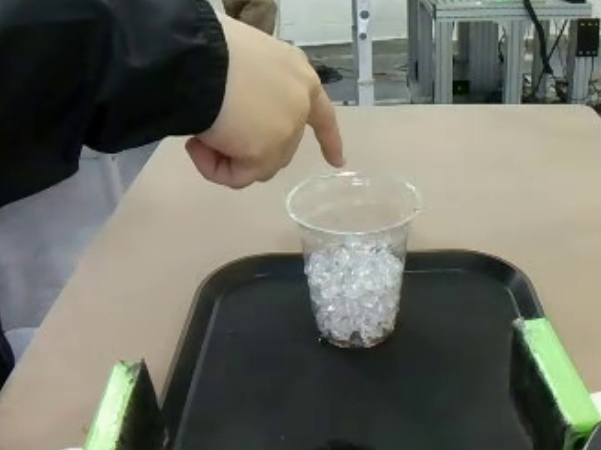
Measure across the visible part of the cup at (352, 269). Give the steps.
True size ≈ 12.5 cm
Edge pixels: (352, 172), (352, 346)
Size in the image = 346 - 172 = 174 px
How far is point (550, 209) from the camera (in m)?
0.642
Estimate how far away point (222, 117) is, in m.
0.329
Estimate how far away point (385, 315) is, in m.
0.456
